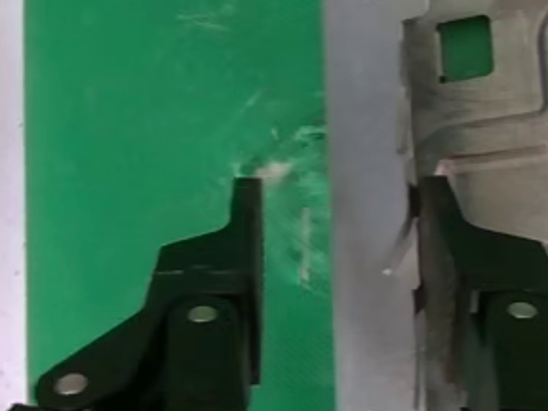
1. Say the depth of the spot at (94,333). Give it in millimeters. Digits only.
225
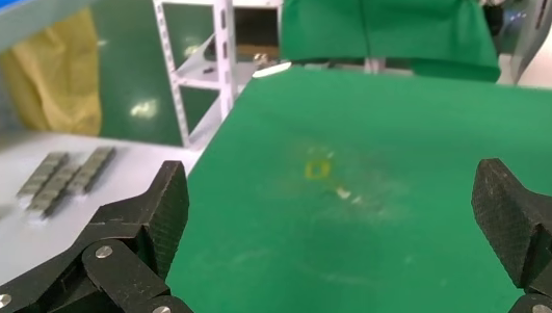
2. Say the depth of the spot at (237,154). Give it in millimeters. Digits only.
623
